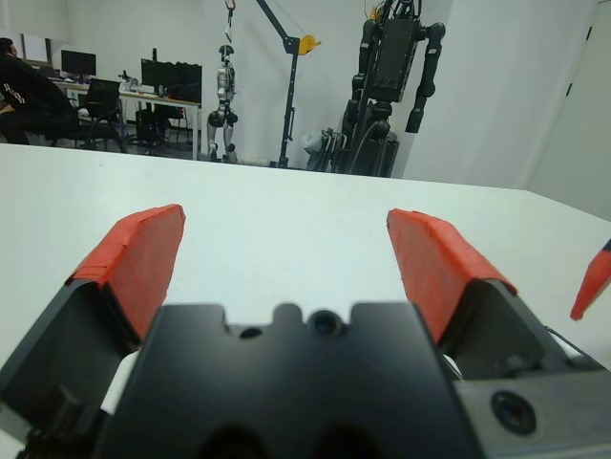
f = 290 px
How much more distant than the spot at x=527, y=340 is the spot at x=493, y=88, in cm? Digits only.

193

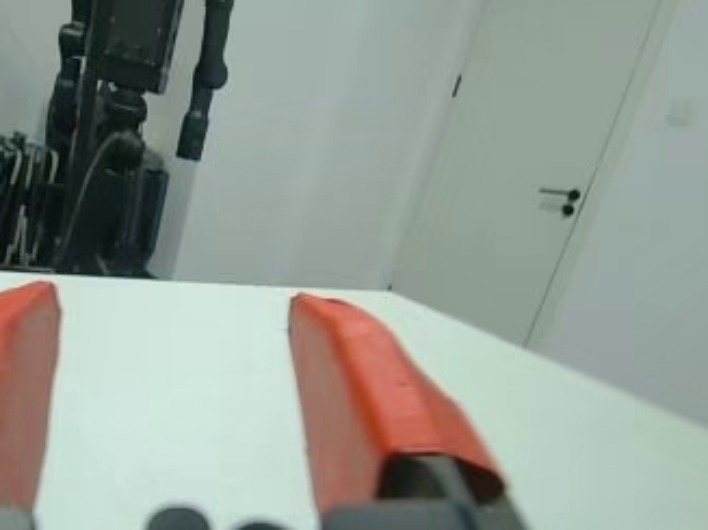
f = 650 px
How much more distant than the spot at x=693, y=336 is the white door at x=590, y=146, in cm? Digits only.

40

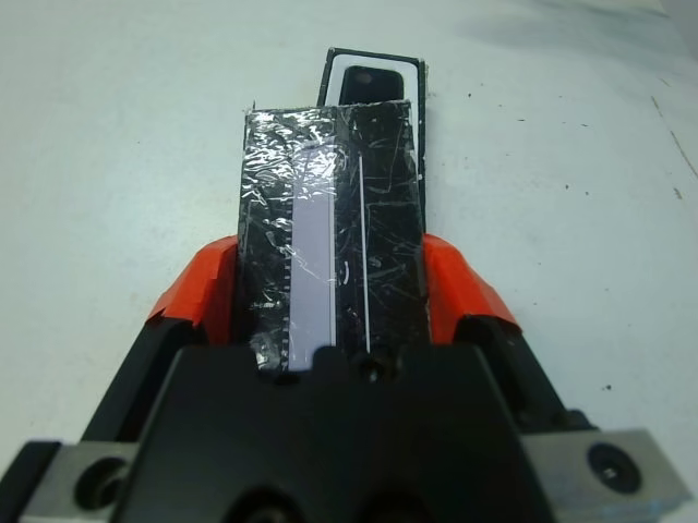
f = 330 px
How much more distant than the spot at x=70, y=409 is the spot at x=93, y=90, in cm? Digits only.

7

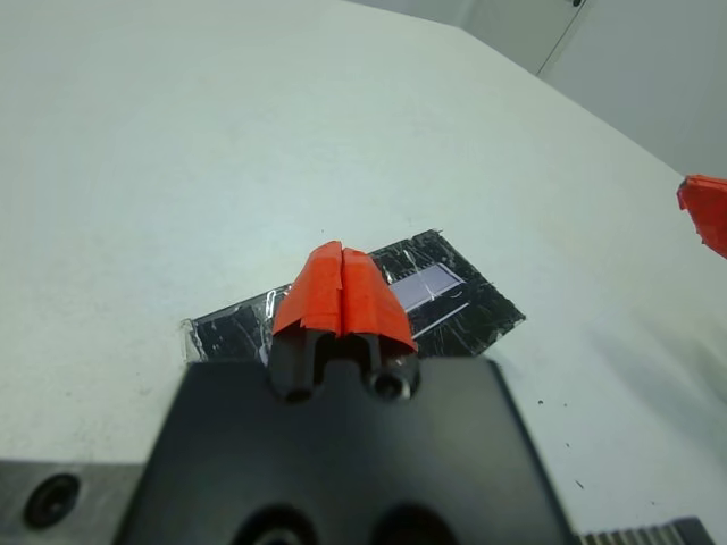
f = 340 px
How much more distant than the spot at x=145, y=199 is the spot at x=383, y=164, in cm? Digits only.

9

